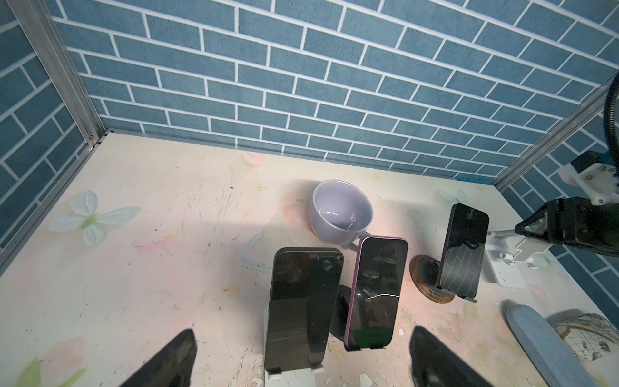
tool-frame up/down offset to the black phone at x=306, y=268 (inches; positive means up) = -2
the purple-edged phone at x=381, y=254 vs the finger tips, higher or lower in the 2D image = higher
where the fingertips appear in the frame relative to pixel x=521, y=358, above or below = above
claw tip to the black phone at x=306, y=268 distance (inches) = 5
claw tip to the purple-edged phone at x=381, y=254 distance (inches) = 9
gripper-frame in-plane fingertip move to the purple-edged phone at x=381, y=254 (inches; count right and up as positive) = 4, -3
